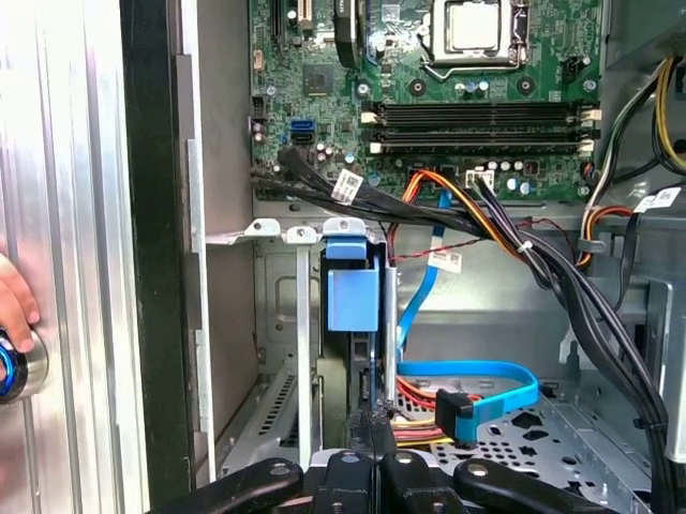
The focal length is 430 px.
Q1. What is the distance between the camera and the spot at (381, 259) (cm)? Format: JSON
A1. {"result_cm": 18.8}

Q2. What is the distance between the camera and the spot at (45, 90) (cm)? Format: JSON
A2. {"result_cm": 33.6}

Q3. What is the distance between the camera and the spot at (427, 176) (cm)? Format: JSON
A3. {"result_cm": 27.6}

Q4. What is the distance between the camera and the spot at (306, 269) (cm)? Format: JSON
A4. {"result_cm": 18.0}

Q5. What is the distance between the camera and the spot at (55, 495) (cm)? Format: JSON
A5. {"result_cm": 37.5}

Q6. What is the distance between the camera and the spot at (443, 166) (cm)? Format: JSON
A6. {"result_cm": 28.3}

